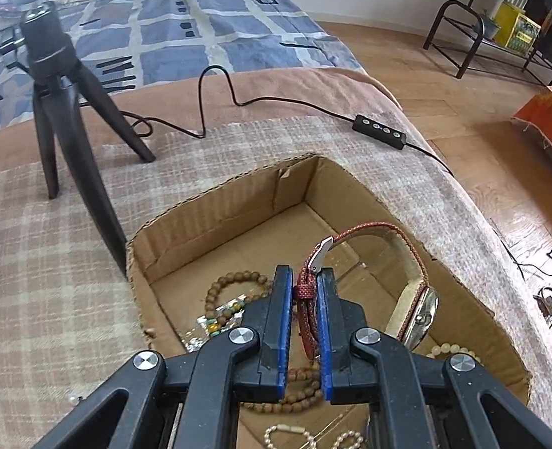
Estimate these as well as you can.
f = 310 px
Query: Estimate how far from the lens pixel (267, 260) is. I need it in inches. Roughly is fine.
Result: Around 10 in.
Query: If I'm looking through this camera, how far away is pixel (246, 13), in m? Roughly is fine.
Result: 0.58 m, roughly.
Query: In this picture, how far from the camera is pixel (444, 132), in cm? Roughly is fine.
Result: 97 cm.
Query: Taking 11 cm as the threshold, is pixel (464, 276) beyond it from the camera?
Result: yes
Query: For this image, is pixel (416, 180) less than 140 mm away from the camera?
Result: no
